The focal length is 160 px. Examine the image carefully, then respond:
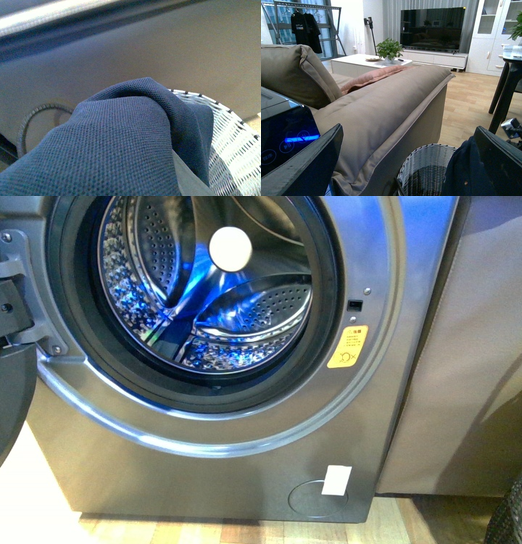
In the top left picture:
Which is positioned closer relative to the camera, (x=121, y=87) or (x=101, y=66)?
(x=121, y=87)

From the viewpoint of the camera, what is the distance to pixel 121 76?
0.36 meters

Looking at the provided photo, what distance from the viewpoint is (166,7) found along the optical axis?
0.944 feet

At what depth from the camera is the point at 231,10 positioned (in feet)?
1.04

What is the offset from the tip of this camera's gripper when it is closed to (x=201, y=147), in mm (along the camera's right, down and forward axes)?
(35, 6, -2)

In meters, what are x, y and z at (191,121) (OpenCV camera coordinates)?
(0.035, 0.012, 0.094)

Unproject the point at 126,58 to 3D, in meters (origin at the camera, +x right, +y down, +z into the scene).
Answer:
(-0.008, -0.086, 0.336)

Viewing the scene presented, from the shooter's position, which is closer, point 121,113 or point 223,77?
point 121,113

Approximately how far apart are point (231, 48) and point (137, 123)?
1.346 ft

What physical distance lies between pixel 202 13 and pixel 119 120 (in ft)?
1.07

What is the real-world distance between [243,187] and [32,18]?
0.48 meters

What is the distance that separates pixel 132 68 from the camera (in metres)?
0.35

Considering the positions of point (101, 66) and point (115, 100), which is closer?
point (115, 100)

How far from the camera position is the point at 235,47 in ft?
1.24

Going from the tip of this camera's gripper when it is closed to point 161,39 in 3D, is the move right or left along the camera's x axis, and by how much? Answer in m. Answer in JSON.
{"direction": "right", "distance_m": 0.055}

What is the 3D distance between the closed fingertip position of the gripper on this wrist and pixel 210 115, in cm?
7.2

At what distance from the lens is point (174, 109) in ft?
0.28

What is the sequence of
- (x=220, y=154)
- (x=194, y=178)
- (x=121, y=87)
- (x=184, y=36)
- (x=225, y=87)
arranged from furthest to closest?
(x=225, y=87)
(x=220, y=154)
(x=184, y=36)
(x=121, y=87)
(x=194, y=178)

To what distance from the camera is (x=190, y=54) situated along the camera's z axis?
363mm

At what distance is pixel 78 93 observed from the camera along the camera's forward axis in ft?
1.19

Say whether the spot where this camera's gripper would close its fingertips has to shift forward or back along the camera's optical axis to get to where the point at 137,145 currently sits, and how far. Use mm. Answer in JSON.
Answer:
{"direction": "back", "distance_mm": 40}

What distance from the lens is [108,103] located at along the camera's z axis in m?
0.08

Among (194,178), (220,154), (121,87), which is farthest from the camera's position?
(220,154)

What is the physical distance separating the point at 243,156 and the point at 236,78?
0.735 ft

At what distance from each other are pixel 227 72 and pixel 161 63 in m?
0.19

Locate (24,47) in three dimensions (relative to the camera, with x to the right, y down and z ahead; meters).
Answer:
(-0.180, -0.088, 0.273)

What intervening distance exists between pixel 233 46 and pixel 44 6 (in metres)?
0.39
